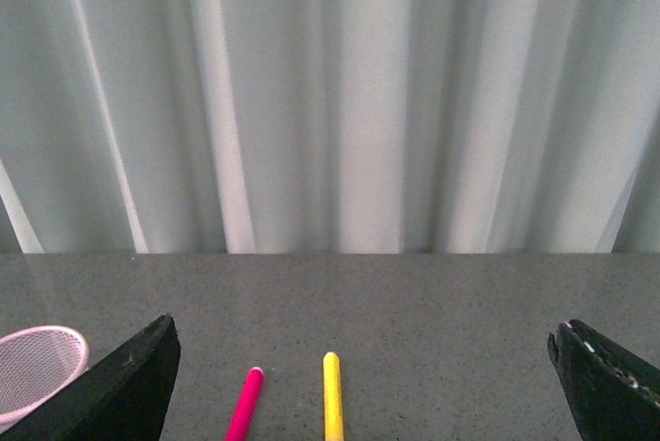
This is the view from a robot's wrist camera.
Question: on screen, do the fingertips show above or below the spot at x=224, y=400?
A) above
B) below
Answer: A) above

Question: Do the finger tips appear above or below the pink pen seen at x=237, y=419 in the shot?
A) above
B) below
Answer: A) above

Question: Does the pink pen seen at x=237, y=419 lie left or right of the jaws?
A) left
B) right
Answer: A) left

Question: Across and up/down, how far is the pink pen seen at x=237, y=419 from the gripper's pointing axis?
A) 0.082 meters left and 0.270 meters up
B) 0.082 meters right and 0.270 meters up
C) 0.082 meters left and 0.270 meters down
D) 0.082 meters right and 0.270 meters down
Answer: C) 0.082 meters left and 0.270 meters down

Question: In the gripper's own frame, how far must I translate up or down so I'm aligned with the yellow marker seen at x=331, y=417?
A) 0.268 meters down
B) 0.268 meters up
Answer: A) 0.268 meters down

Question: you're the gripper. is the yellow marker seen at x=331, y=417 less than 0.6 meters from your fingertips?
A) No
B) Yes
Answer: B) Yes

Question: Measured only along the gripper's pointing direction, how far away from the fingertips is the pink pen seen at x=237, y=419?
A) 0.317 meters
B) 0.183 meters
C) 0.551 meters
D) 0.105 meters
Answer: B) 0.183 meters

